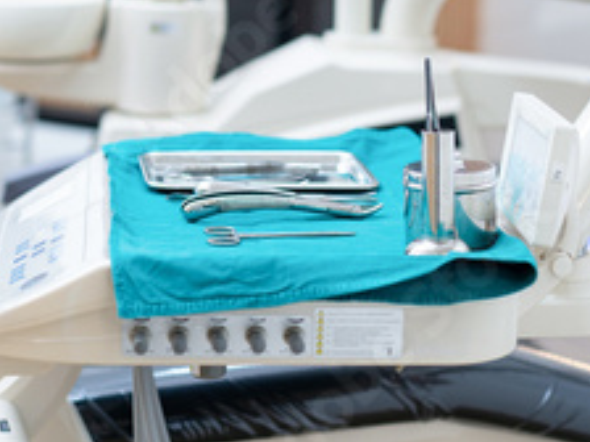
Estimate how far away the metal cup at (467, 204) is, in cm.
135.2
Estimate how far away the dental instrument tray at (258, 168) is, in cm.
159.4
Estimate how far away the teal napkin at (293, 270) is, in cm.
129.6
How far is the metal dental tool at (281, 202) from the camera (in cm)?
143.6
